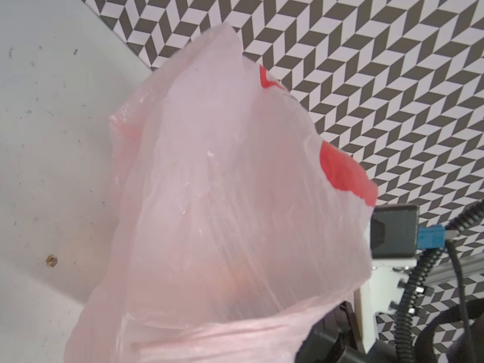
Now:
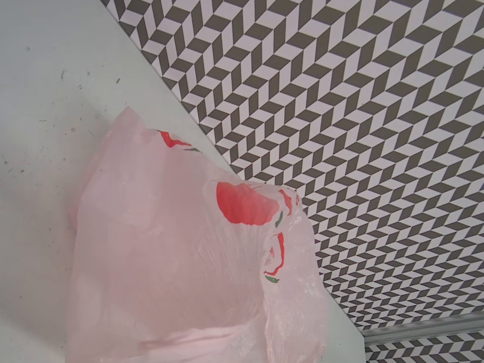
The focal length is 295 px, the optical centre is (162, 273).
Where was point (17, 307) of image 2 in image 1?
out of view
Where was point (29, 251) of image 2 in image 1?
out of view
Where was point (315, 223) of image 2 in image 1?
hidden
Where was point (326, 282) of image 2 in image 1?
hidden
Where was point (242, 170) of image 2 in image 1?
hidden
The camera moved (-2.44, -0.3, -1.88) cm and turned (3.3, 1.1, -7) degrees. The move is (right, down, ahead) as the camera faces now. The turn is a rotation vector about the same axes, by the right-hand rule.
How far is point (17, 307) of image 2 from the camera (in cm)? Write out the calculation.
Same point in image 1: out of view, so can't triangulate
Depth by eye ≈ 25.6 cm
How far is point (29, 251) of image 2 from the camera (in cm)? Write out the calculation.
Same point in image 1: out of view, so can't triangulate
Depth by eye ≈ 27.5 cm
